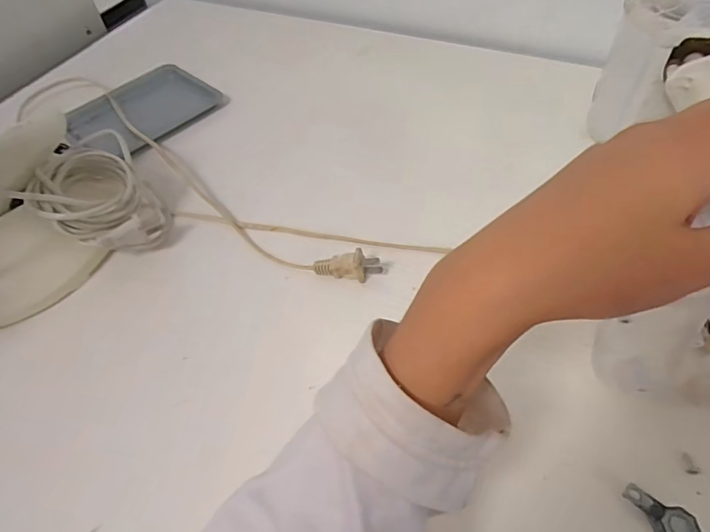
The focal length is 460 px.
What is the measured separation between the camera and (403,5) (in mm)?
601

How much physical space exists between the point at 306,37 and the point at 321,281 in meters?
0.373

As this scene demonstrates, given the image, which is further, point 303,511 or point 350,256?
point 350,256

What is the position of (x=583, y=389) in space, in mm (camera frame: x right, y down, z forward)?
(153, 83, 309)

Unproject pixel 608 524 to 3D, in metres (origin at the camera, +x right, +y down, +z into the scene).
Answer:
(0.147, 0.151, 0.269)

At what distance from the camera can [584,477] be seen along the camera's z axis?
0.929 feet

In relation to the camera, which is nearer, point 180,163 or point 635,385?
point 635,385

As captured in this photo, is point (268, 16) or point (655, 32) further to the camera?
point (268, 16)

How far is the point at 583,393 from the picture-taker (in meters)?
0.308

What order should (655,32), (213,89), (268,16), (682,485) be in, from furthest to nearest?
1. (268,16)
2. (213,89)
3. (655,32)
4. (682,485)

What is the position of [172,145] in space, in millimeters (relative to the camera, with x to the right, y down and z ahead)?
(-198, -131, 497)

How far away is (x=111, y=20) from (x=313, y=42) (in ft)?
1.280

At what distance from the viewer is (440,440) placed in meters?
0.163

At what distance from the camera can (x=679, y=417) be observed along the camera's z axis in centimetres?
29.9

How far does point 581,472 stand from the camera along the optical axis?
285 millimetres

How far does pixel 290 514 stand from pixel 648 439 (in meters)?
0.241

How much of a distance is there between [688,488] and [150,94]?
0.624 meters

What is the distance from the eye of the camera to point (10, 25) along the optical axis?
1.924ft

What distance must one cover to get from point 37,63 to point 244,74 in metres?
0.313

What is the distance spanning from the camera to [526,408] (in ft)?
0.999

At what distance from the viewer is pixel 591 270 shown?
143 millimetres

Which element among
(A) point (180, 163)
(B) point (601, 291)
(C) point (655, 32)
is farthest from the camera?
(A) point (180, 163)
